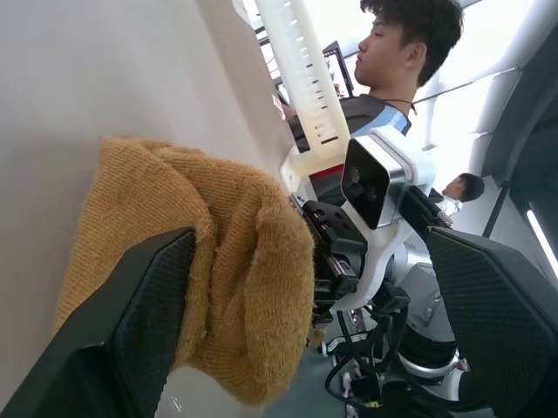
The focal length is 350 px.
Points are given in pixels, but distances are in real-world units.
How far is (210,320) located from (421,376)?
10.69 inches

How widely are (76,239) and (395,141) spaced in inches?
5.90

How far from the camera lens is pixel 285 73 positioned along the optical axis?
392 mm

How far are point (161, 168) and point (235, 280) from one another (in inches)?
1.78

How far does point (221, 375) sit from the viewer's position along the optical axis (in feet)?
0.33

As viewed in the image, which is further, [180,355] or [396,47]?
[396,47]

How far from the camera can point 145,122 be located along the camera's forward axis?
0.627 ft

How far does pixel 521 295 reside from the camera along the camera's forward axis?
6.2 centimetres

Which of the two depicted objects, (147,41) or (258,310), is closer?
(258,310)

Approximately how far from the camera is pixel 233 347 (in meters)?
0.10

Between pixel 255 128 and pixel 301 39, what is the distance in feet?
0.38

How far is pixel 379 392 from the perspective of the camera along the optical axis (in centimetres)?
33.7

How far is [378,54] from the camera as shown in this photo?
86.6 centimetres

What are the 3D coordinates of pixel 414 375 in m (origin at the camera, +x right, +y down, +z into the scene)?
(0.121, 0.147, 0.299)

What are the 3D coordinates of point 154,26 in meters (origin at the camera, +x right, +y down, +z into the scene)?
(-0.087, -0.131, 0.242)

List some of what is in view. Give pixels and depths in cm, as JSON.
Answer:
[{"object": "person", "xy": [410, 52], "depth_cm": 84.7}]

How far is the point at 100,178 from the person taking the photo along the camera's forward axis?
0.12 meters

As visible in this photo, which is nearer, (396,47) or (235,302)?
(235,302)
